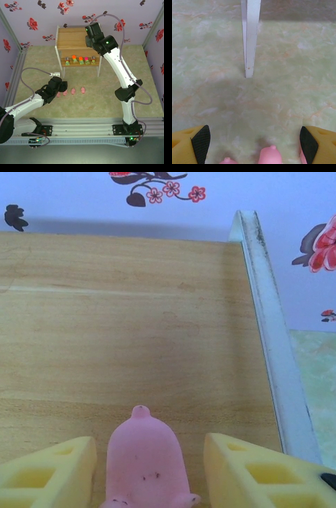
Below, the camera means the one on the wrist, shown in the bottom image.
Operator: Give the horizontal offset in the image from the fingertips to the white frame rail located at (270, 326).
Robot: right: 56 millimetres
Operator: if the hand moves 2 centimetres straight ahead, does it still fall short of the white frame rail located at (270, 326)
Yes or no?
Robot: yes
